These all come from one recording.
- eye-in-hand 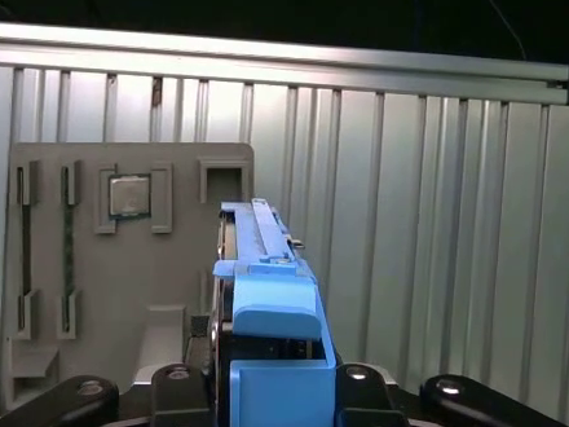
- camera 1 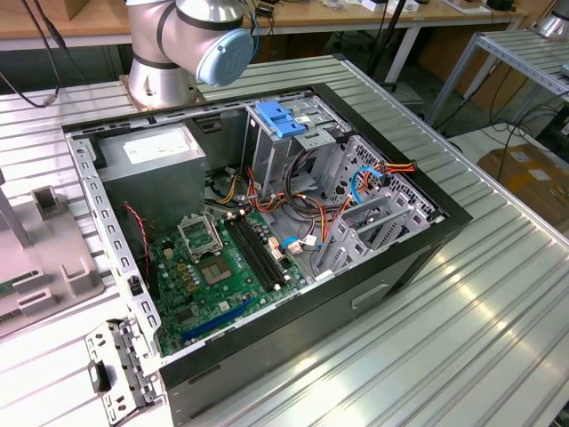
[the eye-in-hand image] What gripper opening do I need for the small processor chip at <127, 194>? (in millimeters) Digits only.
33
